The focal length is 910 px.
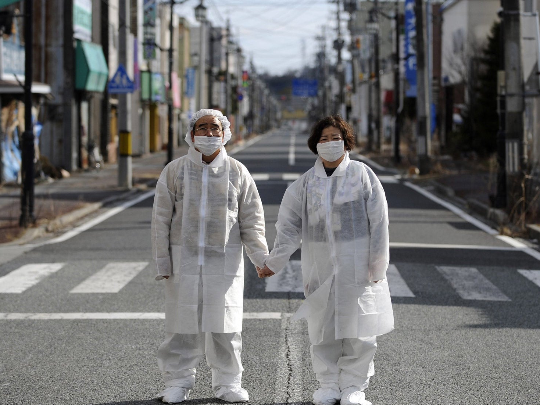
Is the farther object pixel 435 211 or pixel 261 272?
pixel 435 211

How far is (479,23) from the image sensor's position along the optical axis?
4501 centimetres

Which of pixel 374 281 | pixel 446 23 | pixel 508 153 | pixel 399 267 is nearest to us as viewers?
pixel 374 281

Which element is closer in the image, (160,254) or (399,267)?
(160,254)

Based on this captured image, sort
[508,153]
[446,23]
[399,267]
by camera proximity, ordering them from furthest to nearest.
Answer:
1. [446,23]
2. [508,153]
3. [399,267]

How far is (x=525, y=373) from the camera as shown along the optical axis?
6.45 m

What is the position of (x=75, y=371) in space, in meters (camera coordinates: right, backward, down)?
(-1.39, -6.52, 1.20)

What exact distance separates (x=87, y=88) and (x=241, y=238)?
90.6ft

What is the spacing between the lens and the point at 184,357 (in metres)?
5.66

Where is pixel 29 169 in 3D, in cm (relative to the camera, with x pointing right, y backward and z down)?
(-411, -1561, -56)

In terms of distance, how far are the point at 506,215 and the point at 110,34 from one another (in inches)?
1015

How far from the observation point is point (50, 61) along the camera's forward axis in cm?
3202

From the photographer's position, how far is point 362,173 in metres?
5.59

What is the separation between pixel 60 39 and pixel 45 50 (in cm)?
64

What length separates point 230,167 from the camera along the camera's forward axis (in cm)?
562

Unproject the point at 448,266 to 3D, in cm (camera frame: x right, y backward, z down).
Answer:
(228, -1162, 82)

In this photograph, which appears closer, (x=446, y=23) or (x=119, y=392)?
(x=119, y=392)

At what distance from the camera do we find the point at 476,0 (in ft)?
148

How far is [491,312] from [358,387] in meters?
3.52

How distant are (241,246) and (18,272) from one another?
639 centimetres

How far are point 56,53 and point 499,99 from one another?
751 inches

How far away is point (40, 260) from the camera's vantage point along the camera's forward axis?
12.3 m

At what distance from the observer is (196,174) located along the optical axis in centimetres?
559
